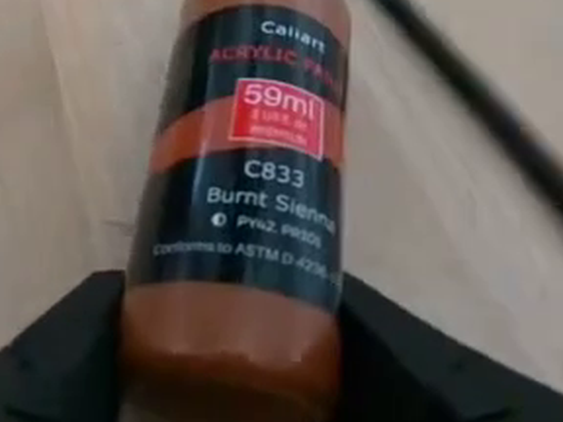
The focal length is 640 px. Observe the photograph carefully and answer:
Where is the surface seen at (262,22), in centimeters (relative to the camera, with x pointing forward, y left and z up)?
(10.5, 0.3, 3.1)

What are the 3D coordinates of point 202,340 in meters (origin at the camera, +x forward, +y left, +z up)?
(0.079, 0.010, -0.016)

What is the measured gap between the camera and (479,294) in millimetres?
133

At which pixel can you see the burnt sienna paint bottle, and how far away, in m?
(239, 161), 0.092 m

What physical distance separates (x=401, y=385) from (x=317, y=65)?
0.05 metres

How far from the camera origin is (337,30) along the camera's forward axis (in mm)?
115

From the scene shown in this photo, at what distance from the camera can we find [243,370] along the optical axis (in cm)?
7.9

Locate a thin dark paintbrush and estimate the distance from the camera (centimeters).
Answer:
(536, 182), 14.9 centimeters

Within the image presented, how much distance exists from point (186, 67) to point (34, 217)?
0.138 ft

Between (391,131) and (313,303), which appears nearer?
(313,303)

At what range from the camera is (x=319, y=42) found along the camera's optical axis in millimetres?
108

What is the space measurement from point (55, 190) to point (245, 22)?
0.162 feet

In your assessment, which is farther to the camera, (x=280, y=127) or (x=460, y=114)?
(x=460, y=114)

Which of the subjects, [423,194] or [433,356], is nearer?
[433,356]

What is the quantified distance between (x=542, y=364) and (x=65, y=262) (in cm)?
9.0

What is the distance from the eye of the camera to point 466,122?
0.502 ft

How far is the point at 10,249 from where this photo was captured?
4.39 inches

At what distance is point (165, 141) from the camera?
9.9 centimetres

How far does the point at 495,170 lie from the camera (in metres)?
0.15
